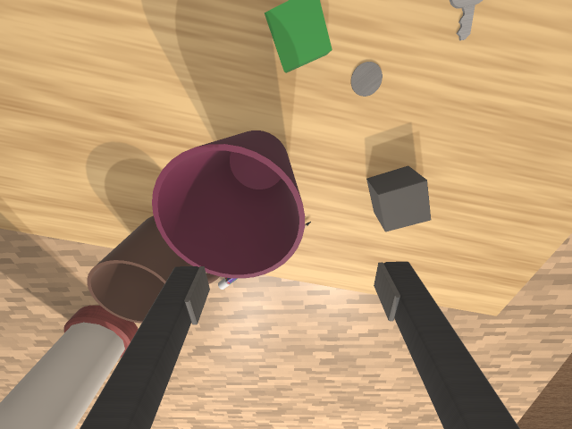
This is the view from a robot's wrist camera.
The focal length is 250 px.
Question: The cube seen at (399, 198) vs the surface at (189, 395): is the first one farther from the camera?
Answer: nope

Question: Checking: how far is the cube seen at (399, 198) from the coin seen at (366, 79)?
Answer: I get 9.7 cm.

Question: depth of the cup seen at (231, 206)
Answer: Somewhere near 20.2 cm.

Question: Give the depth of the block seen at (298, 32) relative to the camera.
Answer: Looks like 15.3 cm.

Question: Along the viewing direction, how far away is the mug seen at (130, 281)?
Answer: Somewhere near 25.0 cm.

Question: From the cup seen at (231, 206), how far is the mug seen at (130, 281)?
Answer: Straight line: 14.4 cm.

Question: i need the depth for the coin seen at (366, 79)
Answer: It's 19.0 cm away.

